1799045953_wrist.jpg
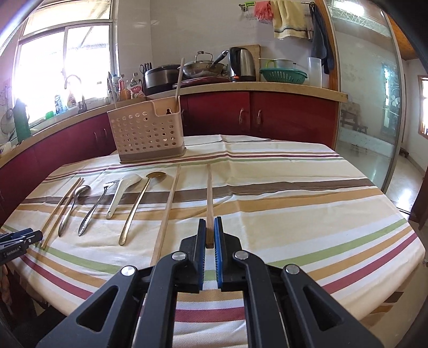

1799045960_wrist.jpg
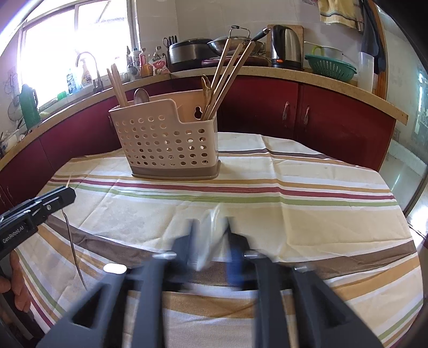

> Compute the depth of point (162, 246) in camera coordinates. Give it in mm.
It's 191 millimetres away.
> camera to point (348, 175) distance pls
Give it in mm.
The depth is 257 millimetres.
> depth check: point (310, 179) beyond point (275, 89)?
no
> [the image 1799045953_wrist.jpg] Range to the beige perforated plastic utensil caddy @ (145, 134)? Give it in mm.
Close to 352 millimetres.
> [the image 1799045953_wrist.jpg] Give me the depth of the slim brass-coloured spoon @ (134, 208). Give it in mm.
Maybe 224 millimetres.
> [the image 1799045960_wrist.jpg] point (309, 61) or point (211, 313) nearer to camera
It looks like point (211, 313) is nearer.
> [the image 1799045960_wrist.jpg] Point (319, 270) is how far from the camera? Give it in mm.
It's 139 millimetres away.
